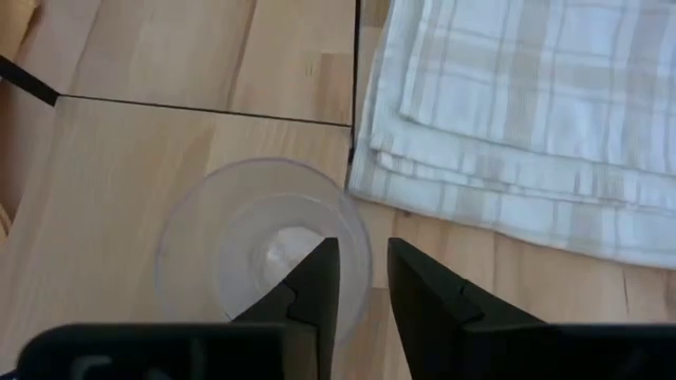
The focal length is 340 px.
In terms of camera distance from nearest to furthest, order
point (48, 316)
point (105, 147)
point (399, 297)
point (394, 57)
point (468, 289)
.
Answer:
point (468, 289) < point (399, 297) < point (48, 316) < point (105, 147) < point (394, 57)

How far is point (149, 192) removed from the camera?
0.208 m

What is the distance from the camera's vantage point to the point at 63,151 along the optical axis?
0.711 feet

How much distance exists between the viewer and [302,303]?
6.4cm

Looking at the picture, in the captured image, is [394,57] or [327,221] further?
[394,57]

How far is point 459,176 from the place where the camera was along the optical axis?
0.232 metres

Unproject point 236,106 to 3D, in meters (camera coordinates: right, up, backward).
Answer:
(-0.078, 0.068, -0.268)

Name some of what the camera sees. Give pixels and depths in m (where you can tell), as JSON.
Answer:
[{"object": "small clear glass", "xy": [243, 253]}, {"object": "folded plaid cloth", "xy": [519, 106], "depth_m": 0.237}]

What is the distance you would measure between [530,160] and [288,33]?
21.1cm

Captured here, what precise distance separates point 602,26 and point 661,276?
0.179m

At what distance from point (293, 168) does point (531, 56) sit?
19.3 cm

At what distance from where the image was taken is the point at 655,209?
0.718 ft

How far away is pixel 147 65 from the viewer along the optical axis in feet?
0.918

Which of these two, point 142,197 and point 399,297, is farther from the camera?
point 142,197

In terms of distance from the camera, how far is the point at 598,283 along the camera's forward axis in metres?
0.226

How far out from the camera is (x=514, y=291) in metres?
0.227

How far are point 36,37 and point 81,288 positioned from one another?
0.777ft

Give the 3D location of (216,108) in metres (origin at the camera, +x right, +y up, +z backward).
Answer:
(-0.094, 0.066, -0.268)
